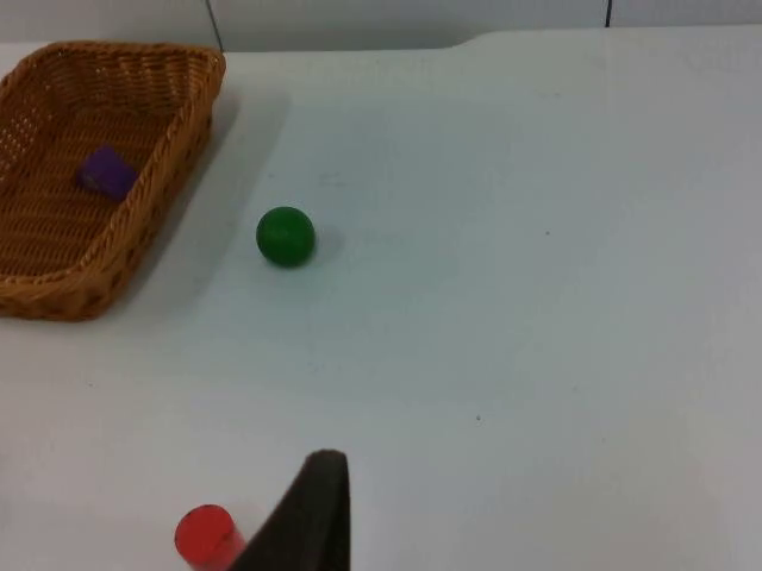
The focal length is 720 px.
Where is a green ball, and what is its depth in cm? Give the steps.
Location: (286, 236)
Edges: (286, 207), (286, 268)
Size in the image = 268 - 207 = 61 px
True size ~ 4.5 cm
Depth = focal length * true size / size in the image = 720 * 4.5 / 61 = 53.1 cm
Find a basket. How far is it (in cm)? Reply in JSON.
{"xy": [180, 144], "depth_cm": 57.6}
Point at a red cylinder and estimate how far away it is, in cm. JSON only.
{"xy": [206, 535], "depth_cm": 35.7}
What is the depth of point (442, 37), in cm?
75.4
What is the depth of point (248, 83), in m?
0.718
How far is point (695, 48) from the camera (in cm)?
67.5
